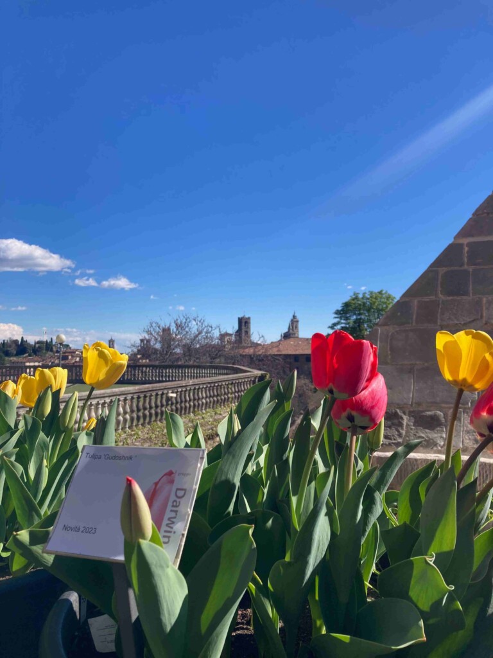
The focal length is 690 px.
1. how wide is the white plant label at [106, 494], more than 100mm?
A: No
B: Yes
B
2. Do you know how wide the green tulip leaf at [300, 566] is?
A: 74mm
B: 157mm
A
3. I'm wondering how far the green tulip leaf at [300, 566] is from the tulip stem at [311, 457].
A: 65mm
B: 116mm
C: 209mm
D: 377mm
B
